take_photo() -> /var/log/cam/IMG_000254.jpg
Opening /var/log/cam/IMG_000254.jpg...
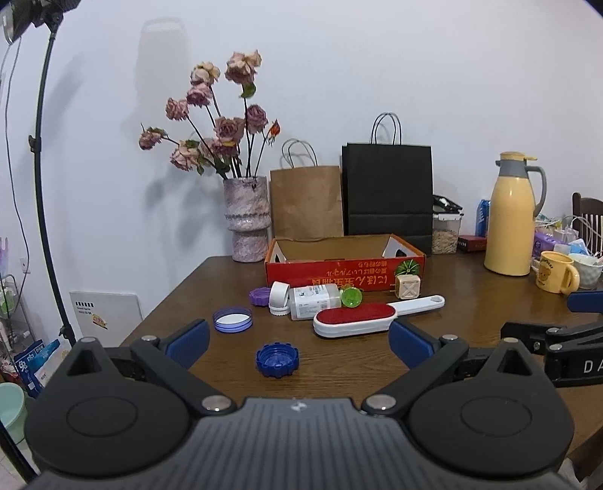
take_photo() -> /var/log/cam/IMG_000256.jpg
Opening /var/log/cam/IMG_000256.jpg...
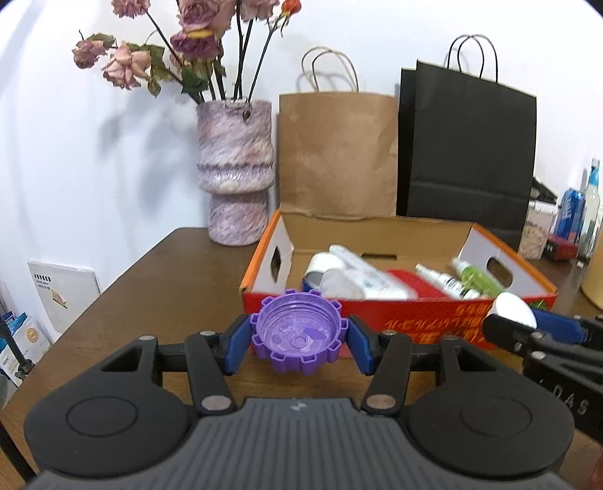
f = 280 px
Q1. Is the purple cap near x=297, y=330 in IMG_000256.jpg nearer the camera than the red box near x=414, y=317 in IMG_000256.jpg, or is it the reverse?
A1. the purple cap

